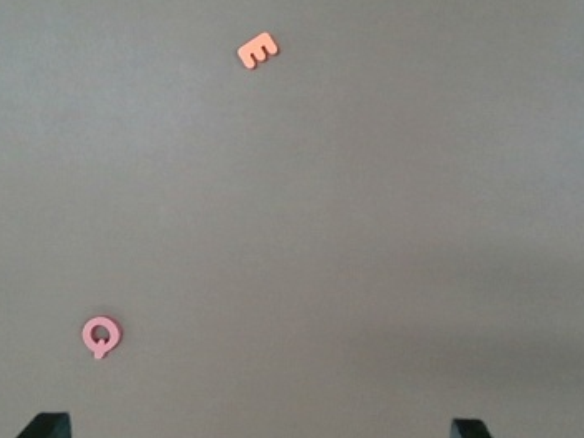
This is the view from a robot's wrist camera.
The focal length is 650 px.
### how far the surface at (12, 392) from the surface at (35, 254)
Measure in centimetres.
13.1 centimetres.

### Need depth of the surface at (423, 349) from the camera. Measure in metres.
0.589 metres.

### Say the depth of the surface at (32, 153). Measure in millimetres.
580 millimetres.

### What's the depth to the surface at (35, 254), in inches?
23.1 inches.

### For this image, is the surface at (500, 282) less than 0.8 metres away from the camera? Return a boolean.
True

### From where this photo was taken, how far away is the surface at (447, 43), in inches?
22.3 inches.

